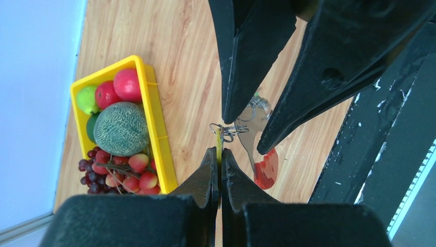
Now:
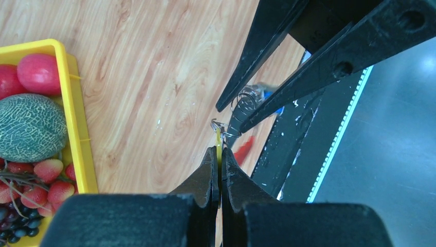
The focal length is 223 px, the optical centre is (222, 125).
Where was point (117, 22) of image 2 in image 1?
[182, 29]
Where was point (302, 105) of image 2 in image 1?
[387, 87]
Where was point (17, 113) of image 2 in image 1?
[113, 119]
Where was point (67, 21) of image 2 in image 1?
[145, 37]
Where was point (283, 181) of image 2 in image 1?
[362, 181]
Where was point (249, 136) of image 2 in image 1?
[316, 126]
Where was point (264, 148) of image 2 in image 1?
[336, 141]
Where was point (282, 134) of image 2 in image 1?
[359, 124]
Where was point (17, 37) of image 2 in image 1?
[116, 57]
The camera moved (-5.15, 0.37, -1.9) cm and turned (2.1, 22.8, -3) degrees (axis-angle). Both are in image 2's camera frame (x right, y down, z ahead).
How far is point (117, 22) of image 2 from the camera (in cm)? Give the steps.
In image 1: (182, 29)
Lens distortion: small
Without the rotation = (182, 29) rotated by (-2.1, -22.8, 3) degrees = (85, 19)
Parallax in x = 85 - 117 = -32 px
Pixels from centre = 85 - 222 = -137 px
Depth = (focal length · move right - pixels from centre · move ahead) / parallax = (223 · (-5.15) - (-137) · (-1.9)) / (-32) = (-1148.45 - 260.3) / (-32) = -1408.75 / (-32) = 44.0 cm
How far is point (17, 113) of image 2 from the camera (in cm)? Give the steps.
In image 1: (113, 119)
Lens distortion: small
Without the rotation = (113, 119) rotated by (-2.1, -22.8, 3) degrees = (-32, 116)
Parallax in x = -32 - 17 = -49 px
Pixels from centre = -32 - 222 = -254 px
Depth = (focal length · move right - pixels from centre · move ahead) / parallax = (223 · (-5.15) - (-254) · (-1.9)) / (-49) = (-1148.45 - 482.6) / (-49) = -1631.05 / (-49) = 33.3 cm
